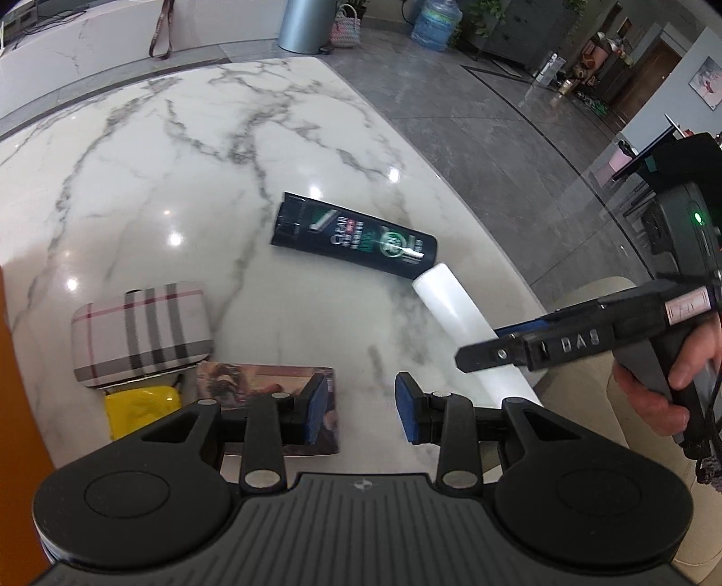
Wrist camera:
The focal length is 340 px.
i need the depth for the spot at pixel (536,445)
6.7 cm.
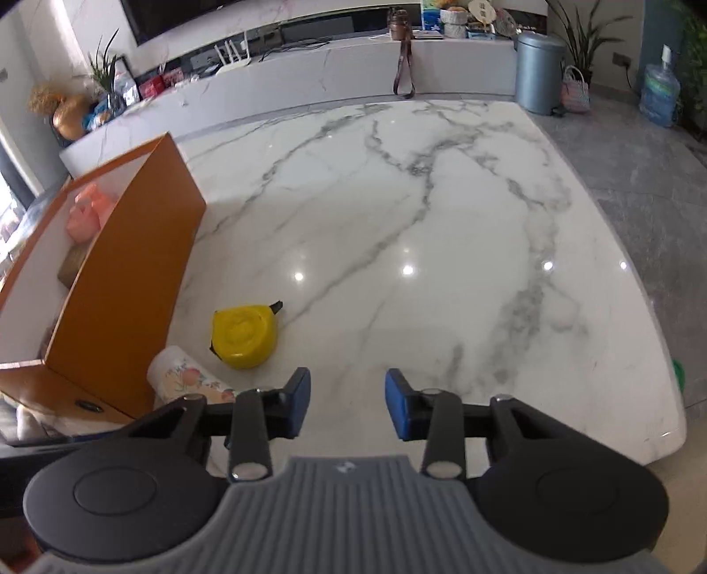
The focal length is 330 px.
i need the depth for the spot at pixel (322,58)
132.5 cm.
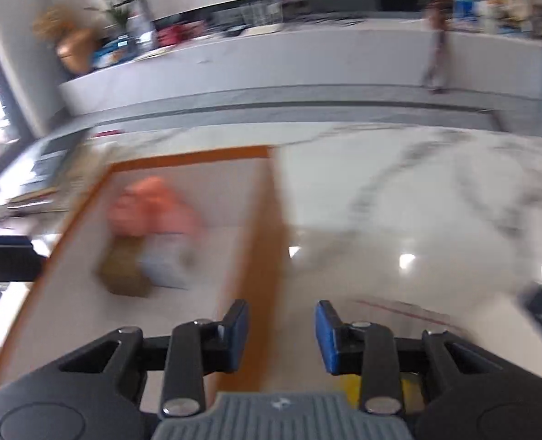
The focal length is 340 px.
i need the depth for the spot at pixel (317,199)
44.0 cm.
